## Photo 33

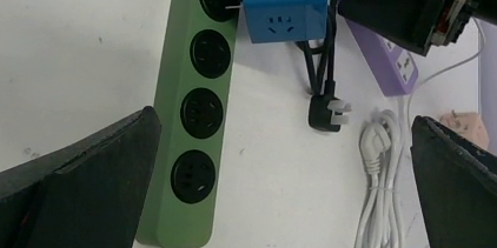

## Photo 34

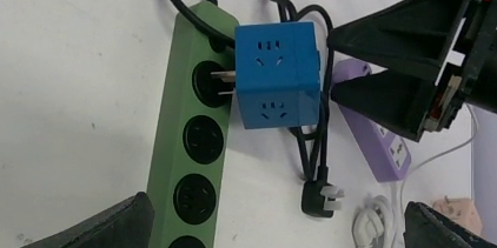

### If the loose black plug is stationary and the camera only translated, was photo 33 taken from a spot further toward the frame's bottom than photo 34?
yes

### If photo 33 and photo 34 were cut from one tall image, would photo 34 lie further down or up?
up

